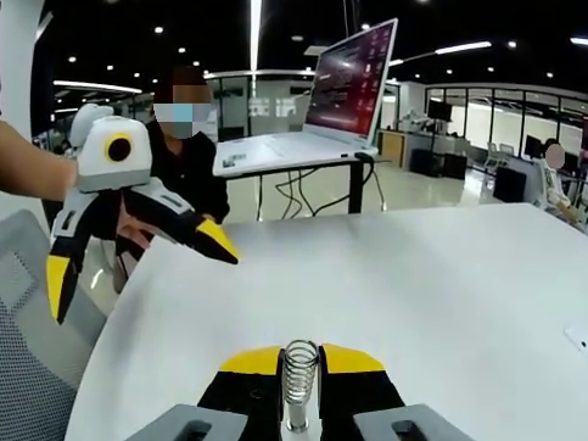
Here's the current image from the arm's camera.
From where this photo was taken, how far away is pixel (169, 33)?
319.6 centimetres from the camera.
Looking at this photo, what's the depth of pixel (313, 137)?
56.4 centimetres, roughly.
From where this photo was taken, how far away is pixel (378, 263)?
I'd say 36.9 centimetres.
